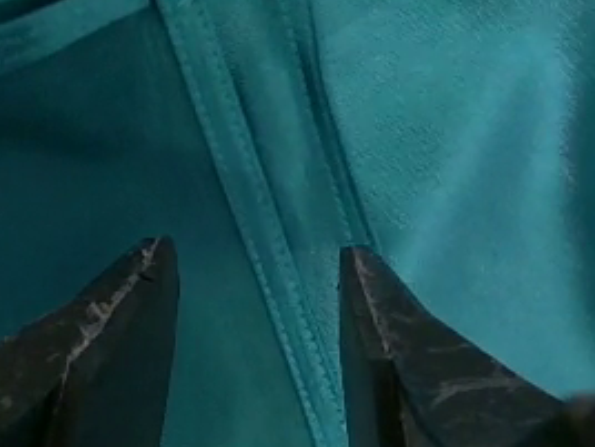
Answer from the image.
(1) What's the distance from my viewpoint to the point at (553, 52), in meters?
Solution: 0.190 meters
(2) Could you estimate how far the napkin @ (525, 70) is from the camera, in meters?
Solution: 0.190 meters
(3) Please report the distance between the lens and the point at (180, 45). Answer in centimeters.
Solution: 16.9 centimeters
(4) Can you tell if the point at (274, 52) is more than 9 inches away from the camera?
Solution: no
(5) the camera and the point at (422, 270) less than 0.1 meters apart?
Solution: no
